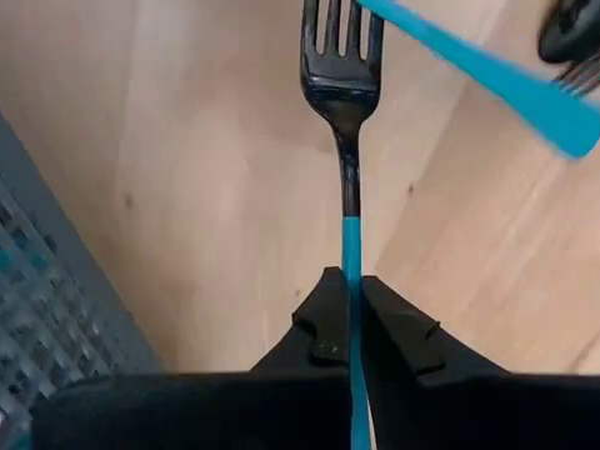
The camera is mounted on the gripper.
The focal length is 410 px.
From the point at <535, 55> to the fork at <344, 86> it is 13 cm.
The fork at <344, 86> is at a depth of 11 cm.
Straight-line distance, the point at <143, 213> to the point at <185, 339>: 8 cm.
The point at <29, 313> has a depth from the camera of 16 cm.
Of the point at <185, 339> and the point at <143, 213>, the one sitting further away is the point at <185, 339>.
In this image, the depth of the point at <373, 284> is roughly 10 cm.
